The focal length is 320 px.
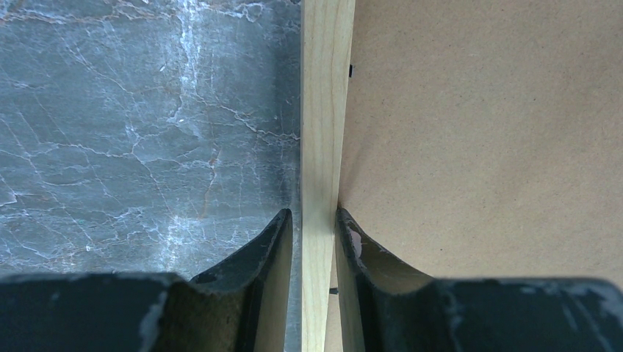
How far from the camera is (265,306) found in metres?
0.072

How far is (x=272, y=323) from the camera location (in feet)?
0.265

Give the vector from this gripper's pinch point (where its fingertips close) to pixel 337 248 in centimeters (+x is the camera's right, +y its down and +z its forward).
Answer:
(1.0, 1.0, -2.0)

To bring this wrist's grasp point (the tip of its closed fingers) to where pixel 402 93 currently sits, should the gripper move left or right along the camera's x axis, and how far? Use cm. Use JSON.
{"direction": "right", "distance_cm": 3.5}

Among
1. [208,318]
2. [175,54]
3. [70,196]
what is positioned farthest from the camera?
[70,196]

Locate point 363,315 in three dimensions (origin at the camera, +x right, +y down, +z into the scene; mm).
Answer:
(9, 27, 60)

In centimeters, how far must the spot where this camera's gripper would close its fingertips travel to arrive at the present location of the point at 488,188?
8.7

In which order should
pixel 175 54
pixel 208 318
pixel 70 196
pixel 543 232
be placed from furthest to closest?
1. pixel 543 232
2. pixel 70 196
3. pixel 175 54
4. pixel 208 318

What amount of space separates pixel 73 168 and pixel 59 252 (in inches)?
2.22

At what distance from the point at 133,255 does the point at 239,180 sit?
75 millimetres

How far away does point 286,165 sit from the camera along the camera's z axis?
14.1 cm

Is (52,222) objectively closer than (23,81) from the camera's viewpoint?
No

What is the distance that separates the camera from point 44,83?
0.363ft

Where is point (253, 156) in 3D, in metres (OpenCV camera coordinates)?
(-0.027, -0.009, 0.137)

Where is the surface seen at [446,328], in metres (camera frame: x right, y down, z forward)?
(0.013, 0.015, 0.031)

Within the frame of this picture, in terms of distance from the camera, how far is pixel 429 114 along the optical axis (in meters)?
0.129

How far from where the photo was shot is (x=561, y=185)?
15.8cm

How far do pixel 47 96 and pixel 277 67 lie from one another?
84mm

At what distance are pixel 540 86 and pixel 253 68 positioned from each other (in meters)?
0.114

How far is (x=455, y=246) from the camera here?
0.177 m

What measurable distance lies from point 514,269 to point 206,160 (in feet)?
0.627

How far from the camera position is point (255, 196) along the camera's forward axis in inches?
5.87

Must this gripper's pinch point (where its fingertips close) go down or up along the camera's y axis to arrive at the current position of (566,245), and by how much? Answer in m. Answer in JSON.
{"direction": "down", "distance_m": 0.022}

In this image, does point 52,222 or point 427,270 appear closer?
point 52,222

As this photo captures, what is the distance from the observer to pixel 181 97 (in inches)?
4.67

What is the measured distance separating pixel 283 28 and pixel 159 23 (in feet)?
0.134
